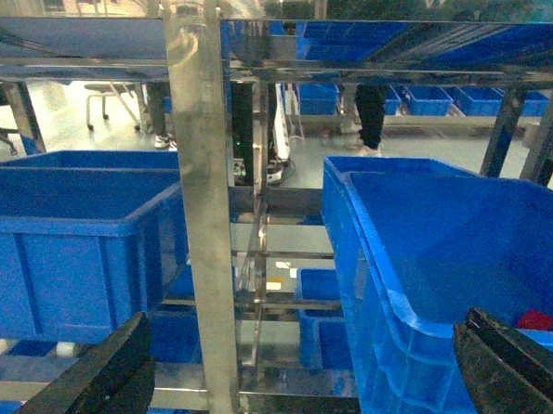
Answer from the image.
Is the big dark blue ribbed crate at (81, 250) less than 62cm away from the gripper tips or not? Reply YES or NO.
YES

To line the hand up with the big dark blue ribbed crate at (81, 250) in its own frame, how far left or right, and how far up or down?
23.6cm to the left, 17.5cm down

